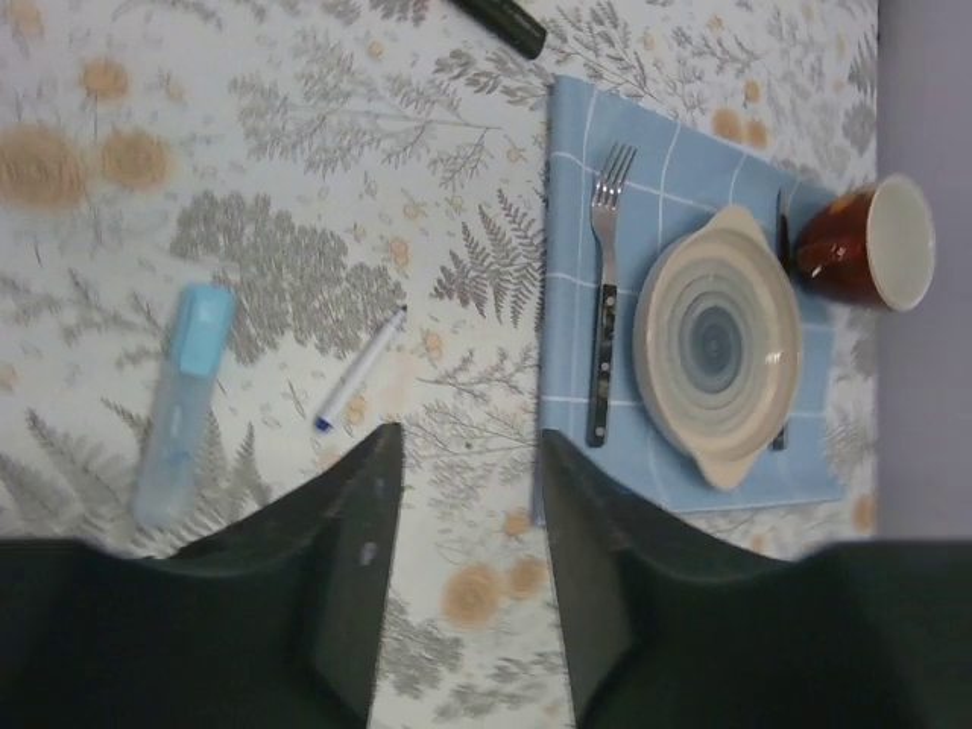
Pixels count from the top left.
1. How far is the black marker from where the fingertips are?
a. 19 cm
b. 11 cm
c. 61 cm
d. 34 cm
d
2. Along the gripper's forward direction, how far do the fingertips have left to the white pen?
a. 13 cm
b. 7 cm
a
3. Does the TCP fall short of the plate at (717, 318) after 40 cm along its heading?
a. Yes
b. No
b
